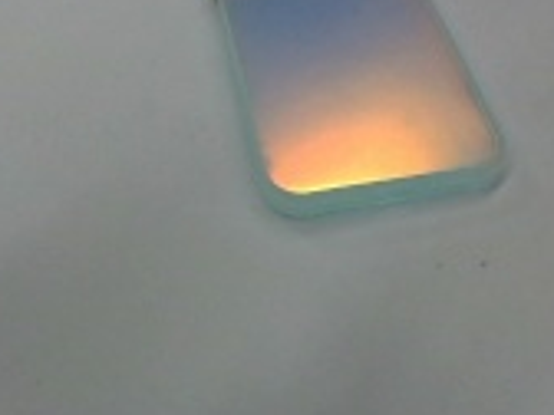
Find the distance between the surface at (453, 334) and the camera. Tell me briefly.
Estimated at 190 millimetres.

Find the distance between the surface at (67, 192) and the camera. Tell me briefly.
Estimated at 216 millimetres.

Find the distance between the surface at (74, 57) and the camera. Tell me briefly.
Estimated at 251 millimetres.

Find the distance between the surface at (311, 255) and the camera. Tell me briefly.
Estimated at 204 millimetres.

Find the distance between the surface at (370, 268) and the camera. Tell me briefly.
Estimated at 201 millimetres.

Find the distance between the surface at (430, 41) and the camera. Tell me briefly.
Estimated at 253 millimetres.

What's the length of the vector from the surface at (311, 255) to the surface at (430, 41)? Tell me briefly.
Somewhere around 99 millimetres.

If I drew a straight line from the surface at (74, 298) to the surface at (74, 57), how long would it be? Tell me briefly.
Best guess: 97 millimetres.

